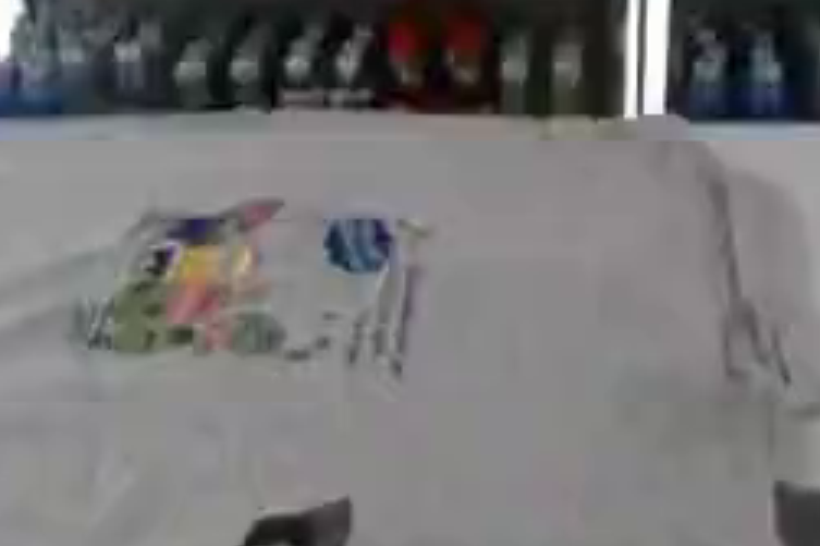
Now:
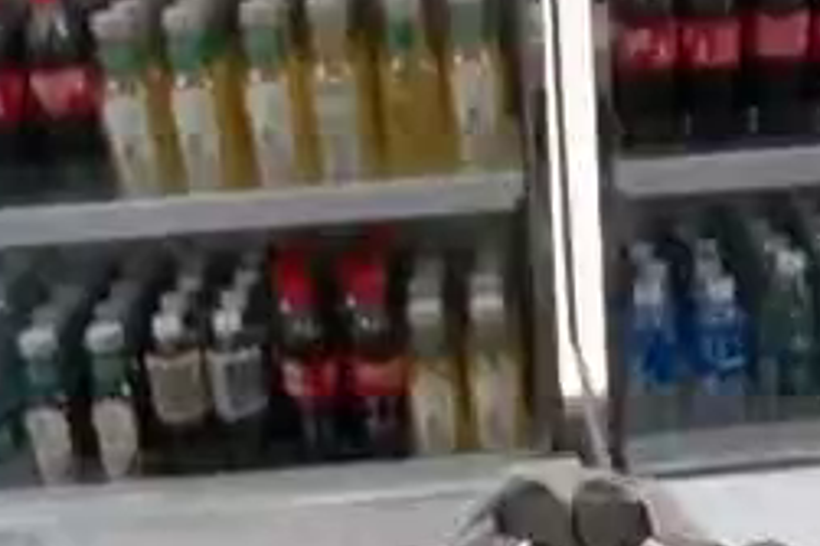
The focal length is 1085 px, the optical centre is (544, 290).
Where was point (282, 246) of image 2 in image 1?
[394, 10]
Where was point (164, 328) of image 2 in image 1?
[294, 67]
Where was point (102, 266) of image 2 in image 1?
[241, 16]
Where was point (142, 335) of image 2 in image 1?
[274, 70]
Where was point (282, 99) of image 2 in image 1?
out of view
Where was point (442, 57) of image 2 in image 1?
out of view
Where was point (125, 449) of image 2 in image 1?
hidden
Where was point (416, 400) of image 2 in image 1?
hidden
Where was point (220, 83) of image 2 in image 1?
out of view
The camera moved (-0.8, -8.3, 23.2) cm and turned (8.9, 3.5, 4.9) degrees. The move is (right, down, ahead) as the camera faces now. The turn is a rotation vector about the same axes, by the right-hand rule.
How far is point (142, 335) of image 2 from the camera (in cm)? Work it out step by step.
In image 1: (274, 70)
Lens distortion: small
Without the rotation = (274, 70) rotated by (-8.9, -3.5, -4.9) degrees = (197, 266)
Disparity in y = 266 - 335 = -69 px
Pixels from centre = 266 - 290 = -24 px
Depth = (focal length * move down - pixels from centre * move ahead) / disparity = (1085 * (-8.3) - (-24) * 23.2) / (-69) = (-9005.5 - (-556.8)) / (-69) = -8448.7 / (-69) = 122.4 cm
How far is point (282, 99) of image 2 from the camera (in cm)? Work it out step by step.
In image 1: out of view, so can't triangulate
Depth by eye ≈ 112.8 cm
